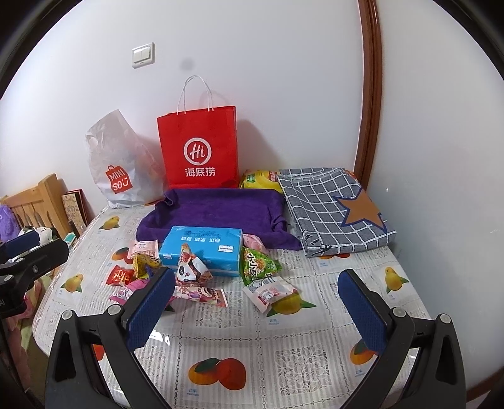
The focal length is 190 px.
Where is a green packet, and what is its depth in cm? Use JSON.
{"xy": [258, 266], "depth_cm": 33.8}
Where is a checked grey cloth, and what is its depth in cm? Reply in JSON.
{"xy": [319, 216], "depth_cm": 47.5}
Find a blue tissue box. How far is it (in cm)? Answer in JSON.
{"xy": [217, 246], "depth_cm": 34.5}
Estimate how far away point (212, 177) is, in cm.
56.8
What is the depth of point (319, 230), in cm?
42.3
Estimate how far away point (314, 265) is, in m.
0.38
